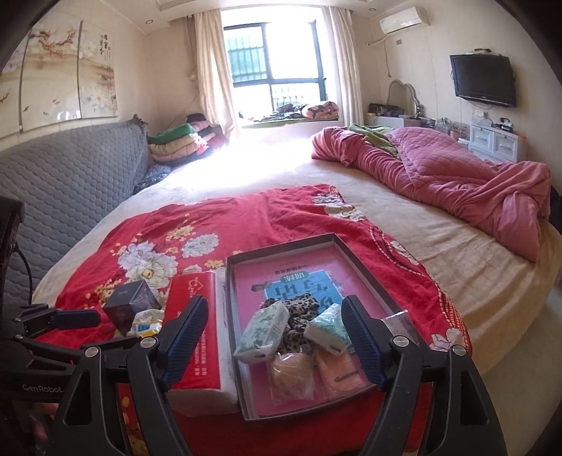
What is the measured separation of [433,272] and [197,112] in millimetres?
2948

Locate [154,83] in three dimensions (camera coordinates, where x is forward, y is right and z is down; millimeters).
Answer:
(1993, -1655, -2117)

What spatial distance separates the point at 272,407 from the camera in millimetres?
188

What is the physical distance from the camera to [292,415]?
0.535ft

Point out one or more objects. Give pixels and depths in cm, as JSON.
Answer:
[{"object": "tray", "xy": [365, 270], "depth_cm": 33.3}]

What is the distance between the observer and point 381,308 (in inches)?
11.39

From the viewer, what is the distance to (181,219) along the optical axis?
0.651 metres

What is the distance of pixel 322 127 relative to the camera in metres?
2.748

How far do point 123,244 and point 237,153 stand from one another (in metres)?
1.320

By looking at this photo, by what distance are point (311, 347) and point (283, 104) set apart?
3.804 metres

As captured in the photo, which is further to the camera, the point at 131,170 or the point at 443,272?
the point at 131,170

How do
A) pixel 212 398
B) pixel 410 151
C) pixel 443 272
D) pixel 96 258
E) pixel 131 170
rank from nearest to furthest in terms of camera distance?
1. pixel 212 398
2. pixel 443 272
3. pixel 96 258
4. pixel 410 151
5. pixel 131 170

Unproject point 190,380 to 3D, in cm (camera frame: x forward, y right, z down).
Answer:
(15.5, -7.8, 12.7)

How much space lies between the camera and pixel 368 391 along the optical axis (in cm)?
18.7

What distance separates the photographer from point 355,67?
7.098 feet

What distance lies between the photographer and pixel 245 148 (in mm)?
2538

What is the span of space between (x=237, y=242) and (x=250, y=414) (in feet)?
1.279

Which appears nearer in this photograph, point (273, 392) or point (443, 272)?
point (273, 392)
